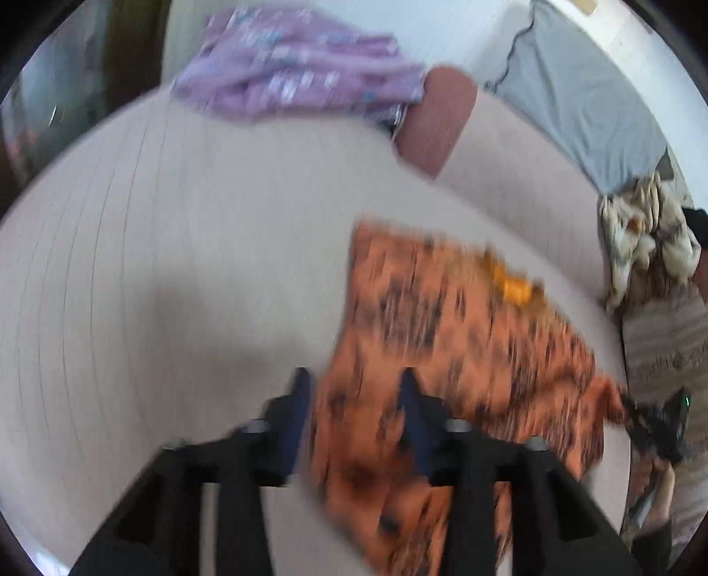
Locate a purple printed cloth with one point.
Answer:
(301, 66)

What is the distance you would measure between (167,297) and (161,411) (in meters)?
0.10

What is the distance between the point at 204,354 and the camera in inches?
7.14

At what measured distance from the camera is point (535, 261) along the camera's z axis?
19.73 inches

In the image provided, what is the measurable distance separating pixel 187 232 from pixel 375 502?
11.26 inches

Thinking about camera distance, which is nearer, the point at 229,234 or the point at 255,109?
the point at 229,234

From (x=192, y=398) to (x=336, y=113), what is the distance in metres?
0.50

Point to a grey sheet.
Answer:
(590, 102)

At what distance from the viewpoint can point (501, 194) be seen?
48.2 cm

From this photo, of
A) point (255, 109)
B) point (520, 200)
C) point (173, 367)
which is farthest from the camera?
point (520, 200)

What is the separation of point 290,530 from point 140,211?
0.33 m

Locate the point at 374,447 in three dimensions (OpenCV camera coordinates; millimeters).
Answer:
(15, 119, 180)

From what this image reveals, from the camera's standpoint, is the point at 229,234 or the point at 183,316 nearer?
the point at 183,316

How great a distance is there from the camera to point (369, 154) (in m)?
0.43

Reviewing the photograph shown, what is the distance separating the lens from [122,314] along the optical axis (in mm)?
166

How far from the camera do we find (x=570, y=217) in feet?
1.56

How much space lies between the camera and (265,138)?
34.7 cm

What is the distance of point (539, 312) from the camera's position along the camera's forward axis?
14.33 inches

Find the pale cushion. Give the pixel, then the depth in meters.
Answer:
(177, 266), 0.209 meters

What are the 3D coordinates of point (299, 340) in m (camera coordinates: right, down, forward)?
(-0.045, 0.042, 0.218)
